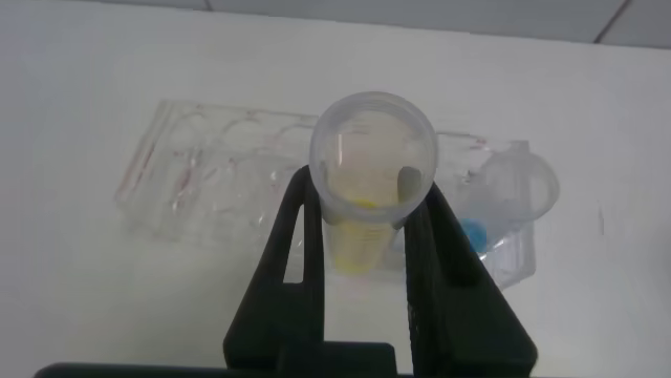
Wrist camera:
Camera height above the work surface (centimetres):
24.6
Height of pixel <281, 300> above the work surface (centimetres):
16.6
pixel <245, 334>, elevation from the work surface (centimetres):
17.1
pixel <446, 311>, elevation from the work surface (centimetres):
16.8
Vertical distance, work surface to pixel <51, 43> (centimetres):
0.0
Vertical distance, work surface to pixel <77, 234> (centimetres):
0.0
